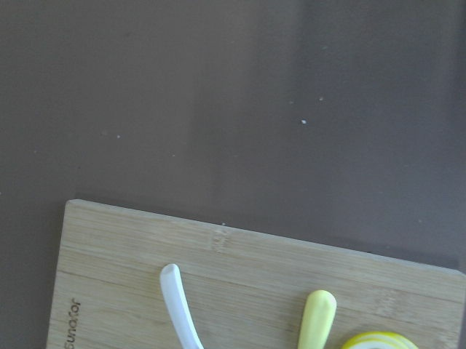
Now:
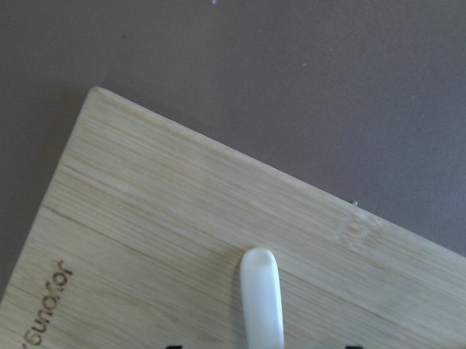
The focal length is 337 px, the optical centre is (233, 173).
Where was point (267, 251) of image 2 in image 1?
[173, 264]
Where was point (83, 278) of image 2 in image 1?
[86, 305]
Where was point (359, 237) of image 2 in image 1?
[221, 243]
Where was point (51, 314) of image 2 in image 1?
[75, 330]
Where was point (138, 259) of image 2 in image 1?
[111, 287]
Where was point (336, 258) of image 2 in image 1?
[212, 258]
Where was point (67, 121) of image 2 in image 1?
[62, 220]
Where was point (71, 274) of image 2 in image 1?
[80, 304]
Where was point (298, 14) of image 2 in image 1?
[162, 129]
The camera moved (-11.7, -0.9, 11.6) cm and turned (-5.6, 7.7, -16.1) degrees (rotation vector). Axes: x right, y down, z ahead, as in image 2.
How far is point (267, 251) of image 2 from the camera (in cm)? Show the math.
Same point in image 1: (173, 264)
Lens distortion: small
Corrected for the turn = (173, 264) rotated by (5.6, -7.7, 16.1) degrees = (108, 206)
Disparity in x = 108 - 267 = -159 px
Pixels from centre = 108 - 233 = -125 px
Depth = (focal length * move right - pixels from centre * move ahead) / disparity = (337 * (-11.7) - (-125) * 11.6) / (-159) = (-3942.9 - (-1450)) / (-159) = -2492.9 / (-159) = 15.7 cm
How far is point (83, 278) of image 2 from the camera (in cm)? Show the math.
Same point in image 1: (86, 305)
Lens distortion: small
Corrected for the turn = (86, 305) rotated by (5.6, -7.7, 16.1) degrees = (5, 223)
Disparity in x = 5 - 83 = -78 px
Pixels from centre = 5 - 233 = -228 px
Depth = (focal length * move right - pixels from centre * move ahead) / disparity = (337 * (-11.7) - (-228) * 11.6) / (-78) = (-3942.9 - (-2644.8)) / (-78) = -1298.1 / (-78) = 16.6 cm
